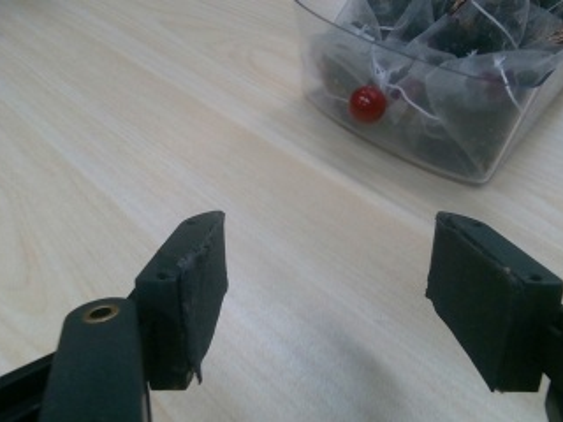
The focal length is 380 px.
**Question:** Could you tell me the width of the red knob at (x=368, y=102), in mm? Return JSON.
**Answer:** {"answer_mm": 16}

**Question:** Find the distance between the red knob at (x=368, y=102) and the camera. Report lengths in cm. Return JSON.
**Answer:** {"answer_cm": 17.2}

